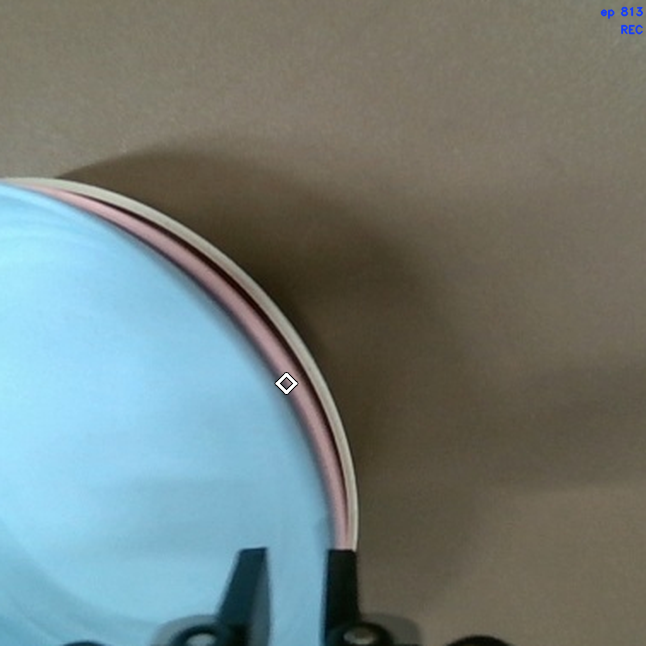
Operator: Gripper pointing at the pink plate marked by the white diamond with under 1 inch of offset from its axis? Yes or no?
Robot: No.
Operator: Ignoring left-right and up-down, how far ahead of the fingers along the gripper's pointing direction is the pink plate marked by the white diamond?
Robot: 0.3 inches more.
